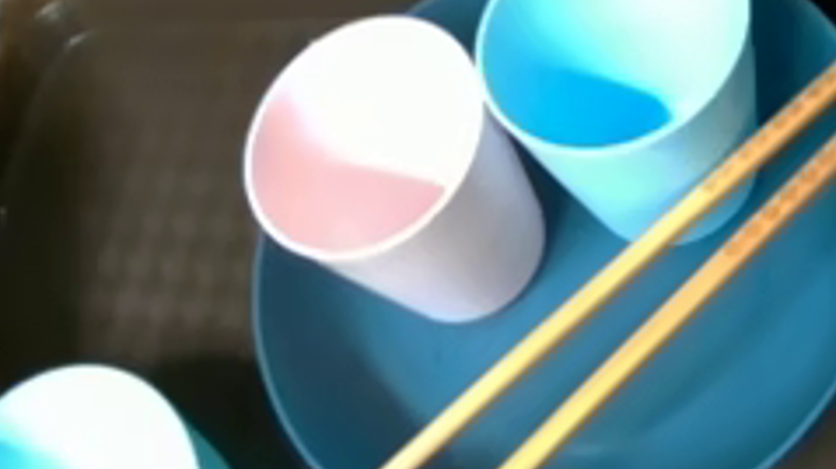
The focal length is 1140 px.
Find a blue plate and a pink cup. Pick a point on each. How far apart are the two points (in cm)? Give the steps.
Blue plate: at (369, 365), depth ≈ 38.5 cm
Pink cup: at (390, 190), depth ≈ 37.4 cm
Difference across the image ≈ 5.8 cm
Depth difference = 38.5 − 37.4 = 1.1 cm
Straight-line distance = √(difference across the image² + depth difference²) = √(5.8² + 1.1²) = 5.9 cm
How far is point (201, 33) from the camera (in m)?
0.485
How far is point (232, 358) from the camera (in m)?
0.425
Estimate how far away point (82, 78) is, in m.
0.503
